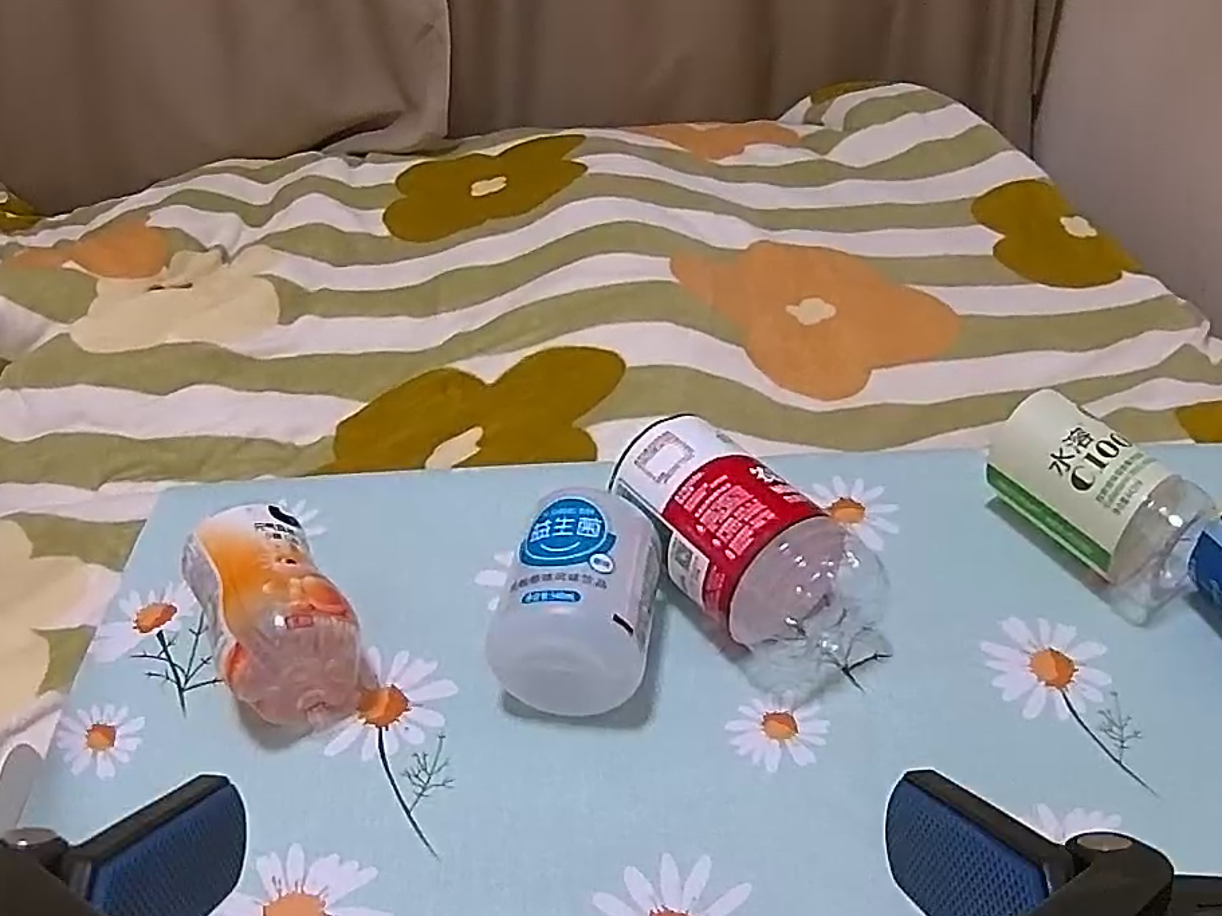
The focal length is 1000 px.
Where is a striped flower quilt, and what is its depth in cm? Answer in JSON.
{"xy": [452, 298], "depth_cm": 101.2}
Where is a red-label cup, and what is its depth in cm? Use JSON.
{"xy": [747, 553], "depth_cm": 37.8}
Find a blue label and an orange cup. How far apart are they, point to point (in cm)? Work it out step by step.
Blue label: at (568, 534), depth ≈ 38.1 cm
Orange cup: at (278, 613), depth ≈ 36.3 cm
Difference across the image ≈ 11.2 cm
Depth difference = 38.1 - 36.3 = 1.8 cm
Distance = √(difference across the image² + depth difference²) = √(11.2² + 1.8²) = 11.3 cm
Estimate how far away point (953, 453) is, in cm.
50.5
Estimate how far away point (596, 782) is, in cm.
36.7
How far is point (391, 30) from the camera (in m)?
1.235
